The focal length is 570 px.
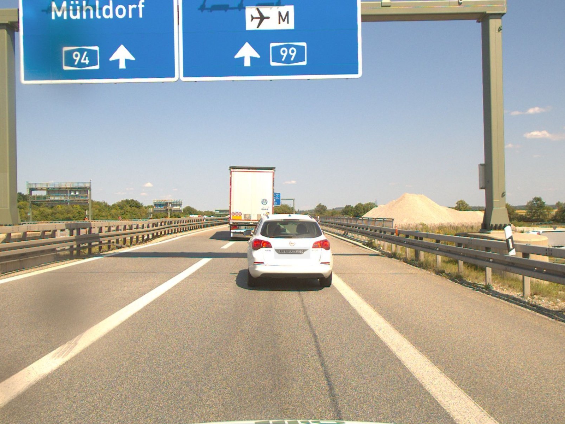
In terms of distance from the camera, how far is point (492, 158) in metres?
16.9

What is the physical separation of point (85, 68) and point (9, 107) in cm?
257

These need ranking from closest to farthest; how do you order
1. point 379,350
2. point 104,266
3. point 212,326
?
point 379,350, point 212,326, point 104,266

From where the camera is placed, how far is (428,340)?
687 cm

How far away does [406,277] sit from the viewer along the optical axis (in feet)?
44.2

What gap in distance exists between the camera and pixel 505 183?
1689 cm

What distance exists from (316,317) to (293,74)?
32.3 ft

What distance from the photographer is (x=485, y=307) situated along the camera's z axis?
9.26 m

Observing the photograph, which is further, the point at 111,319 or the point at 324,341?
the point at 111,319

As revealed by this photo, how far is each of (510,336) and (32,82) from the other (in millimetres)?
14626

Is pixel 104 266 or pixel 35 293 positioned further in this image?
pixel 104 266

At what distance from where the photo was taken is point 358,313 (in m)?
8.76

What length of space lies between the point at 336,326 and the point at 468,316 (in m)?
2.18

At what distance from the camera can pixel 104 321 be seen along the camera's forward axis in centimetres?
798

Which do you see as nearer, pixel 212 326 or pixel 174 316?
pixel 212 326

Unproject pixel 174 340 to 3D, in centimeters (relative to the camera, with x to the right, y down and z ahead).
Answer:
(-130, 148, 687)

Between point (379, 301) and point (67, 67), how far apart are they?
1162 cm

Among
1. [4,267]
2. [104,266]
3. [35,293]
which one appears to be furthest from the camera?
[104,266]

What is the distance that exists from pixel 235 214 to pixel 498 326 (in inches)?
975

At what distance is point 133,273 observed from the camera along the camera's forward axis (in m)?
14.3

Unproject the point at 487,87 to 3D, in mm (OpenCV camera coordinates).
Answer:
(6107, -3521, 17086)

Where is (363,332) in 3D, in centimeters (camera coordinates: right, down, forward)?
(104, 147, 734)

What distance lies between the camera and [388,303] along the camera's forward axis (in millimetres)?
9695
